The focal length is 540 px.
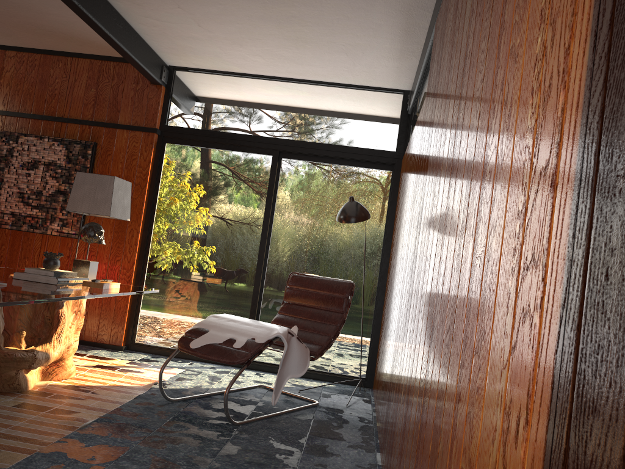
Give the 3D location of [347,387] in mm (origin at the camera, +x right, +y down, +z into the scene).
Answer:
(290, 1264, 4476)

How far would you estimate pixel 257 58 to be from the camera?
4.44 metres

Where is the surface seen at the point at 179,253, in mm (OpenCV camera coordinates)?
(-1176, 170, 4796)

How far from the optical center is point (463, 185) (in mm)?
1389

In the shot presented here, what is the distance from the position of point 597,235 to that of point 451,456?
718 mm

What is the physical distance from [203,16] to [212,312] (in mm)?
2400

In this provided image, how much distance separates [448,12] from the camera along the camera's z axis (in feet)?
7.78

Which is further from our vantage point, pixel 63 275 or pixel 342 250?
pixel 342 250

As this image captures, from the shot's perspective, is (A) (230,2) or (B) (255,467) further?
(A) (230,2)

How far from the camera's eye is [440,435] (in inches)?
49.4

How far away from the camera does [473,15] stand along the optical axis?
1.61 meters

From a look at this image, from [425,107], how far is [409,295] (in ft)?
3.58

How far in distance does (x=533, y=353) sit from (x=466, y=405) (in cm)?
38

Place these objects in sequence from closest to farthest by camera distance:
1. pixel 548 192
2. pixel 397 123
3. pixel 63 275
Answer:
pixel 548 192
pixel 63 275
pixel 397 123

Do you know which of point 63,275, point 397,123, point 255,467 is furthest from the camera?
point 397,123

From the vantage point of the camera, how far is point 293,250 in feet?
15.6

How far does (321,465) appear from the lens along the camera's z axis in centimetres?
262

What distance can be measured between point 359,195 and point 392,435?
267 cm

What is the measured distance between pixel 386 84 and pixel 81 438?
3.52 m

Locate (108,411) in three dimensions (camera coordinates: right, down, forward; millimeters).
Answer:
(-1123, 978, 2985)

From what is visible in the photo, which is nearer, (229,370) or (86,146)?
(229,370)

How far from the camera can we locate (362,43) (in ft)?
12.7

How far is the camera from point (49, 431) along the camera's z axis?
8.44 ft
